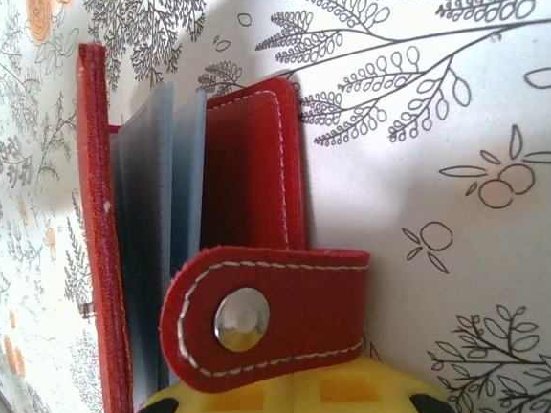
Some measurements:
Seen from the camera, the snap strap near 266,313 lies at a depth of 5.9 cm.
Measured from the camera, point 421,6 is 6.6 cm away.
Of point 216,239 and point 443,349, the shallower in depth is point 443,349.
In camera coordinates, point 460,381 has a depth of 6.8 cm.
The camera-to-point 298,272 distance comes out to 6.3 cm.
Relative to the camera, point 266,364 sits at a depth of 6.1 cm.
